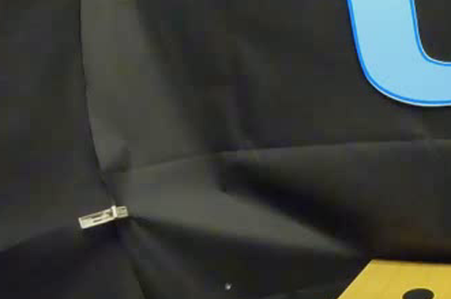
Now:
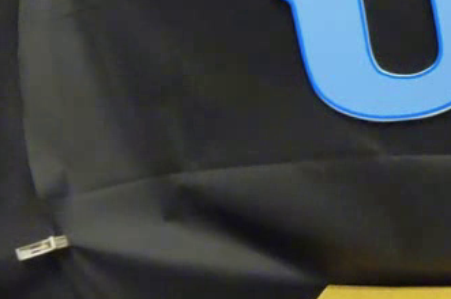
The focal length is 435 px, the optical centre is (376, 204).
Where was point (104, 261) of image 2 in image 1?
[161, 232]
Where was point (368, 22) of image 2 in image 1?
[417, 14]
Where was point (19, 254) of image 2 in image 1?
[81, 223]
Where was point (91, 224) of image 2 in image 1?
[150, 197]
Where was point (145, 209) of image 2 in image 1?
[201, 184]
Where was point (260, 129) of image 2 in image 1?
[315, 111]
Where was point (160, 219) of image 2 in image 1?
[215, 193]
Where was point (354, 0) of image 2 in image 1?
out of view
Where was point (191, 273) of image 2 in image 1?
[243, 245]
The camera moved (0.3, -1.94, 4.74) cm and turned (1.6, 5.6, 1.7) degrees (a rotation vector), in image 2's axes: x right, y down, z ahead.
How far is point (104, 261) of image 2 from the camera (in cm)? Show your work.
Same point in image 1: (161, 232)
Lens distortion: too large to triangulate
Estimated depth ≈ 64.1 cm
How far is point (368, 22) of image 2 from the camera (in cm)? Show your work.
Same point in image 1: (417, 14)
Lens distortion: too large to triangulate
Estimated depth ≈ 55.0 cm
